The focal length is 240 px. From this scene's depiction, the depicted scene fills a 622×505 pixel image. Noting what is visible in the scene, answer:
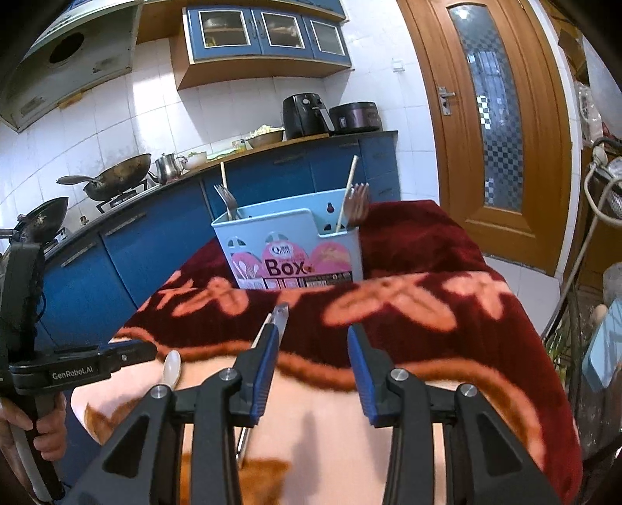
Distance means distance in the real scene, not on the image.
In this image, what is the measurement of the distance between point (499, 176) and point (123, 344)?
1.582 m

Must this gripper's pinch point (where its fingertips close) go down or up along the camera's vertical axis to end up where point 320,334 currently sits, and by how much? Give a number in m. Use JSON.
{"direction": "down", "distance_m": 0.028}

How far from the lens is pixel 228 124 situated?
1.119 meters

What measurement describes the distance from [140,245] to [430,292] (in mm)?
769

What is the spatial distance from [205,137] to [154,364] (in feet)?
4.075

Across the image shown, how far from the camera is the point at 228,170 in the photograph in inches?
29.18

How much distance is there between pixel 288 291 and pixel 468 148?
1.367 metres

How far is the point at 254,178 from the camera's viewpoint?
815mm

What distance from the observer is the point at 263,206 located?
33.3 centimetres

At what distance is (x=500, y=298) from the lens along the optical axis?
200 millimetres

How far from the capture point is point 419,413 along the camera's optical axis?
0.188 ft

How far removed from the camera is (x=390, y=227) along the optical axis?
41.6 centimetres

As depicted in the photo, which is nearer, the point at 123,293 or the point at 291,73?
the point at 123,293

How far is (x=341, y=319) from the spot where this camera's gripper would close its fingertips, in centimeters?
11.8

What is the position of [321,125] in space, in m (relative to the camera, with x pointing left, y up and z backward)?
(-0.051, 0.787, -1.129)

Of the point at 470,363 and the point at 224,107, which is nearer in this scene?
the point at 470,363

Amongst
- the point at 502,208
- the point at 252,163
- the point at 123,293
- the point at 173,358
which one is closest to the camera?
the point at 173,358

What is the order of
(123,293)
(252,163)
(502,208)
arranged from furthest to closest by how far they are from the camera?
(502,208) > (252,163) > (123,293)

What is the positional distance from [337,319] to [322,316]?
0.69 inches

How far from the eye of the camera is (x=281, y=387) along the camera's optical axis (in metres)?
0.184

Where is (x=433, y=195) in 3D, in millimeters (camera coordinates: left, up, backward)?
(-788, 483, -1350)

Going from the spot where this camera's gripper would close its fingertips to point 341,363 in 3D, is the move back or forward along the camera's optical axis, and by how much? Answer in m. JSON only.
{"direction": "forward", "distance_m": 0.065}

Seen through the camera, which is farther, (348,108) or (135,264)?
(348,108)

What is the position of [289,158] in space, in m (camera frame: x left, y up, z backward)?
(0.091, 0.448, -0.887)

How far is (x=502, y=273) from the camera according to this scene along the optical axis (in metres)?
1.045

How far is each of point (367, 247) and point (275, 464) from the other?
1.053 feet

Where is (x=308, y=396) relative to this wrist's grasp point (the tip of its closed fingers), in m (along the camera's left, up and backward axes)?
(0.004, -0.064, -0.042)
